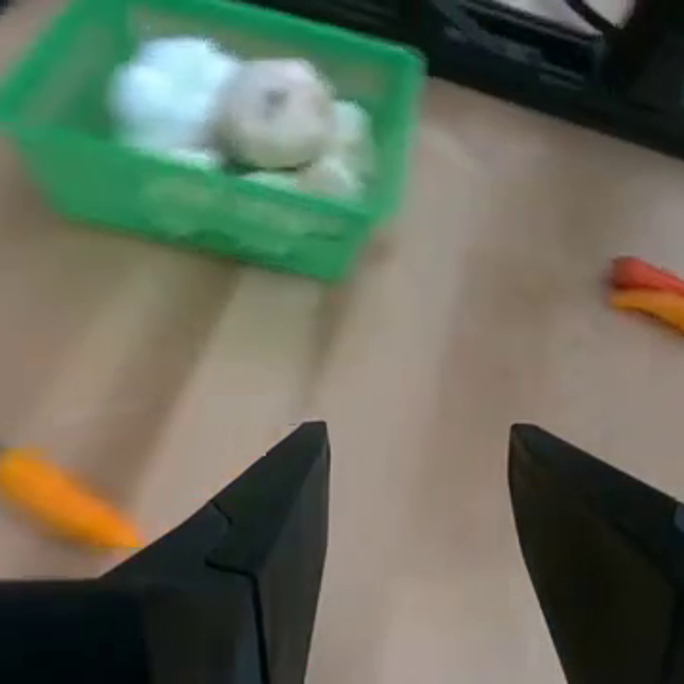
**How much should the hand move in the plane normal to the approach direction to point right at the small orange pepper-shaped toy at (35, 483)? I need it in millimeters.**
113 to the left / 52 down

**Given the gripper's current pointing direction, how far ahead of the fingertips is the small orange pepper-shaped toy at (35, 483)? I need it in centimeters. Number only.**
6.7

